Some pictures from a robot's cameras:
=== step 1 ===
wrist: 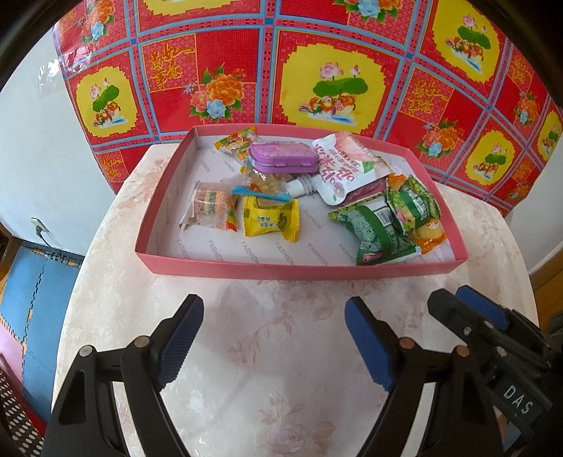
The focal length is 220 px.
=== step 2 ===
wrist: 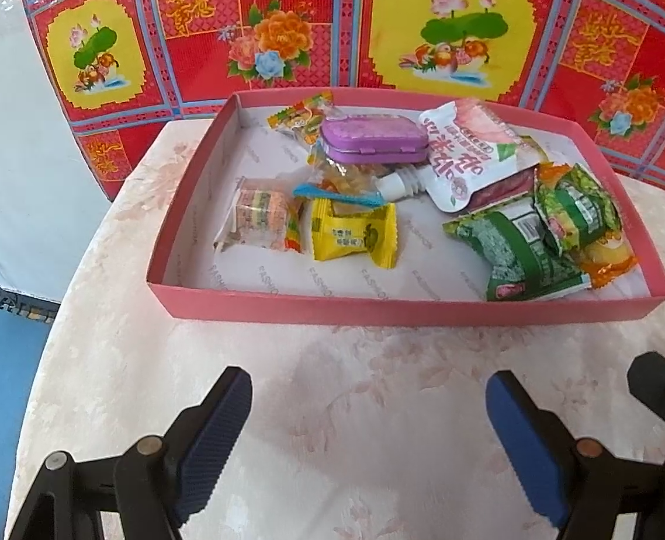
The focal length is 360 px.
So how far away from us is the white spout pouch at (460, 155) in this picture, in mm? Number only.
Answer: 189
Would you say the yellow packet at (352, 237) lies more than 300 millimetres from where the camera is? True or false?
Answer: False
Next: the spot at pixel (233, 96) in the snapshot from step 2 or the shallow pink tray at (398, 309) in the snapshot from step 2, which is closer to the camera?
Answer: shallow pink tray at (398, 309) in the snapshot from step 2
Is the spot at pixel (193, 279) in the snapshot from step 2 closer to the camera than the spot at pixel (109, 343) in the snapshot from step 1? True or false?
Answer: False
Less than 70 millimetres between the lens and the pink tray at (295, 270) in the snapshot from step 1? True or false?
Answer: False
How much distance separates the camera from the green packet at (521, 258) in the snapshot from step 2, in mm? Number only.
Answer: 148
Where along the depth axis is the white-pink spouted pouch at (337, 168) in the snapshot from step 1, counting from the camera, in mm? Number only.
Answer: 180
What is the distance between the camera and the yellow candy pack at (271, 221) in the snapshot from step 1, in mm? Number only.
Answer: 158
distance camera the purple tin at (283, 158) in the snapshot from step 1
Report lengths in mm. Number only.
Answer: 161
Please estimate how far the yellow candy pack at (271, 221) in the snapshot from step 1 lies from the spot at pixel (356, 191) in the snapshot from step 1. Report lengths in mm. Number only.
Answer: 79
